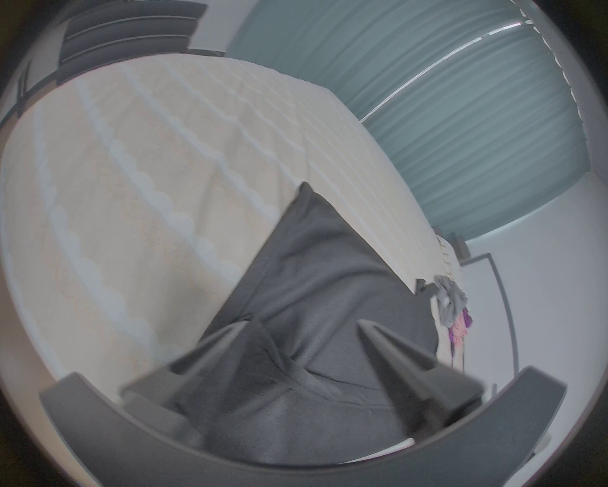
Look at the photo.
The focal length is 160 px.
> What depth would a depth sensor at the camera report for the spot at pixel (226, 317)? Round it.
Depth: 11 centimeters.
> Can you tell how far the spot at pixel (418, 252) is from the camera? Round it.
That's 54 centimeters.
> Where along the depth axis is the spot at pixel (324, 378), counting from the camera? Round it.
Maybe 14 centimeters.
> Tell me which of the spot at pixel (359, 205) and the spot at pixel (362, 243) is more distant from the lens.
My answer is the spot at pixel (359, 205).
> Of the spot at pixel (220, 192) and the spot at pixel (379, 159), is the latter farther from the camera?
yes
